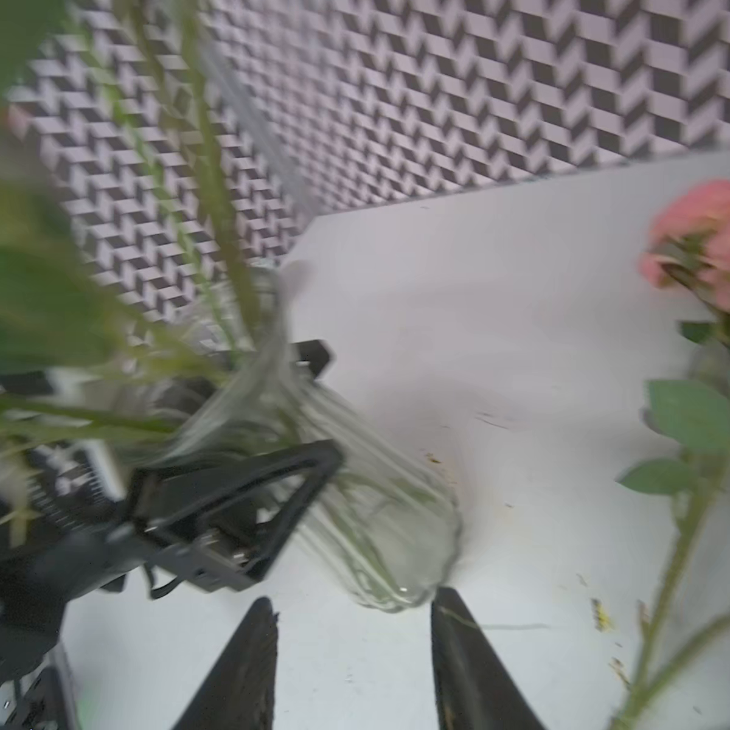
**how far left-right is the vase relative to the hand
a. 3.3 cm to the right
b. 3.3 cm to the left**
a.

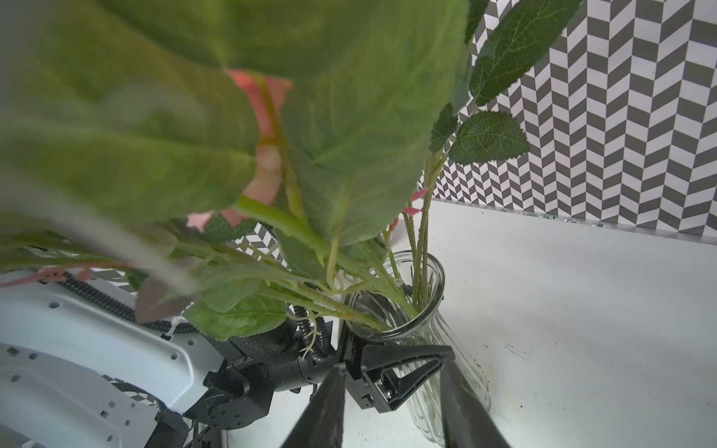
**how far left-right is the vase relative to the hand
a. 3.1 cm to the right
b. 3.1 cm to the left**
a.

